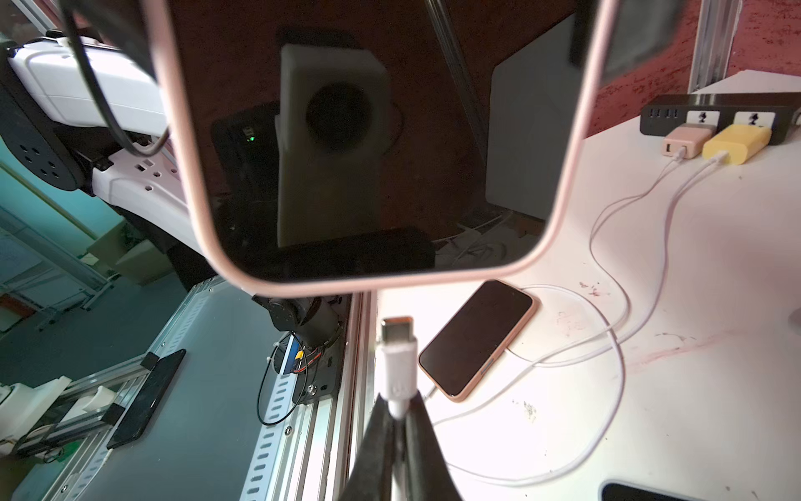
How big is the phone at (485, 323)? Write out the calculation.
True size ~ 14.7 cm
Opposite edges: (435, 384), (514, 288)
Size in the image = sqrt((514 - 435)**2 + (384 - 288)**2) = 124 px
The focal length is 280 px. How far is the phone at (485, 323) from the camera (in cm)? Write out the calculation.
Depth = focal length * true size / size in the image = 280 * 14.7 / 124 = 33.2 cm
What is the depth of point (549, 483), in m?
0.228
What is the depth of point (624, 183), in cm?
41.8
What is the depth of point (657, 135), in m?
0.454
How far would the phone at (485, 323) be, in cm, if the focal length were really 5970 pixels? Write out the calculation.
Depth = focal length * true size / size in the image = 5970 * 14.7 / 124 = 707.7 cm
